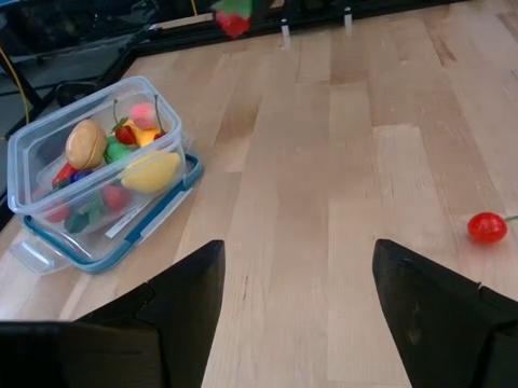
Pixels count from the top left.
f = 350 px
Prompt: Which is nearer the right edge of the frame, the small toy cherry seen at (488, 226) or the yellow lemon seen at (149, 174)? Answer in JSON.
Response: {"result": "the small toy cherry"}

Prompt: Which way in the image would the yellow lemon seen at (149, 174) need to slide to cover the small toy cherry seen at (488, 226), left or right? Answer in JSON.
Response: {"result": "right"}

